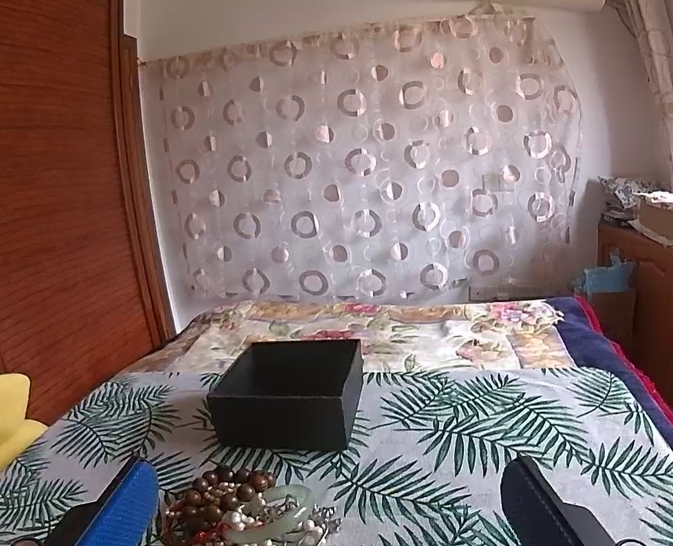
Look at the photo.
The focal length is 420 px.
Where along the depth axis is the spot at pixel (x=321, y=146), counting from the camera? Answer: 216 centimetres
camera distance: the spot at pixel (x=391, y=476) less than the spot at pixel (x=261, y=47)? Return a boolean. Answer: true
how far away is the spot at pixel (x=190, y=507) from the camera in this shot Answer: 27 centimetres
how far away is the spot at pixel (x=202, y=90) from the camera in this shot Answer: 218 centimetres
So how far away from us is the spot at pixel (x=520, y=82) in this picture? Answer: 190 centimetres
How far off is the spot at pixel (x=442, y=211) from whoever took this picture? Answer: 215 centimetres
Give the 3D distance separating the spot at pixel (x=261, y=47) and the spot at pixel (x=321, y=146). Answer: 68 centimetres
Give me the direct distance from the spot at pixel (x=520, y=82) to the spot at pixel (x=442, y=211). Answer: 83 centimetres
